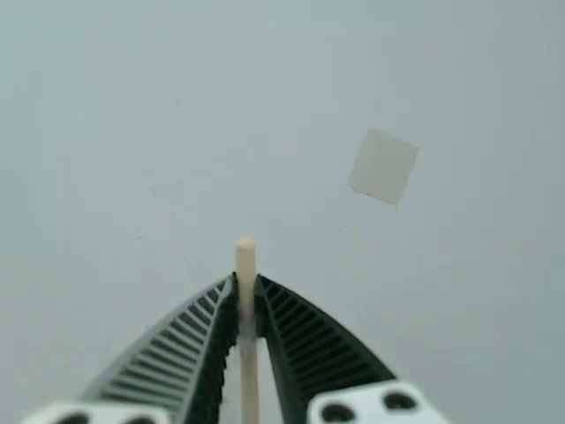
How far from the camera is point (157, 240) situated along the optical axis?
32.2cm

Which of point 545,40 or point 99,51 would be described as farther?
point 545,40

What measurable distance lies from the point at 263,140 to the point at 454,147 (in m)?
0.173

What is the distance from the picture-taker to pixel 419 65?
0.344 metres

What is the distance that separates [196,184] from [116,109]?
0.079 meters

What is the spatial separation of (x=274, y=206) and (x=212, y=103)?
97mm

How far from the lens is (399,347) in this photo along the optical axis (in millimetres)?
394

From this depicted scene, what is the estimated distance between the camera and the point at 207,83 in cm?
30.7

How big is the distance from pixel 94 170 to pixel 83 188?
0.053ft

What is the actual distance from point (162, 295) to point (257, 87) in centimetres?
18.7

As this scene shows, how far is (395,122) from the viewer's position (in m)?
0.348

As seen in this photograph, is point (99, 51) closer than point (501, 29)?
Yes

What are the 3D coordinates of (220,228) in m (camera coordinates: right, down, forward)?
(-0.053, 0.012, 0.332)

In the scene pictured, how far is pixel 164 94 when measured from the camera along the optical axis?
300 mm

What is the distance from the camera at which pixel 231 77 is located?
0.311 m

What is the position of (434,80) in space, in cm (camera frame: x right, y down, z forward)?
(13.2, -11.5, 34.9)

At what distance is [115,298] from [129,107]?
15.1 cm

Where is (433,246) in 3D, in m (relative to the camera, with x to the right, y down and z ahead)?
(0.142, 0.031, 0.376)

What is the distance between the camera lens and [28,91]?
0.278 meters

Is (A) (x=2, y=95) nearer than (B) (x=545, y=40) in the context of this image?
Yes

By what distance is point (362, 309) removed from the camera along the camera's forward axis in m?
0.379
